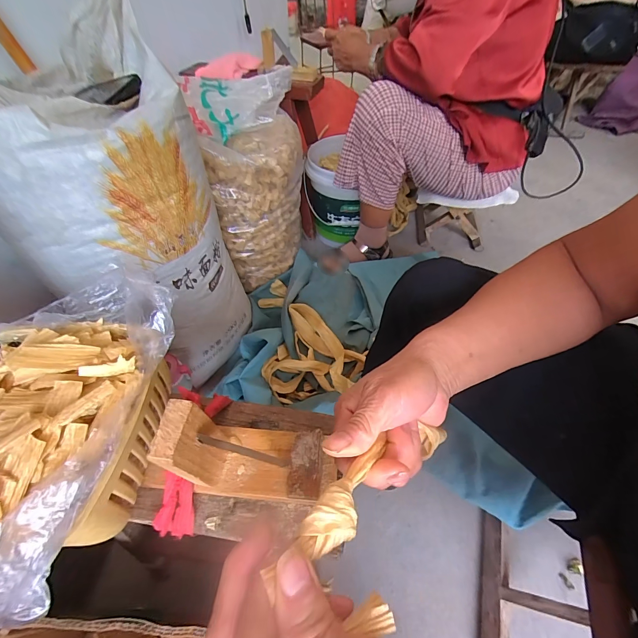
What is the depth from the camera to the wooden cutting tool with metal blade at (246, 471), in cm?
27.1
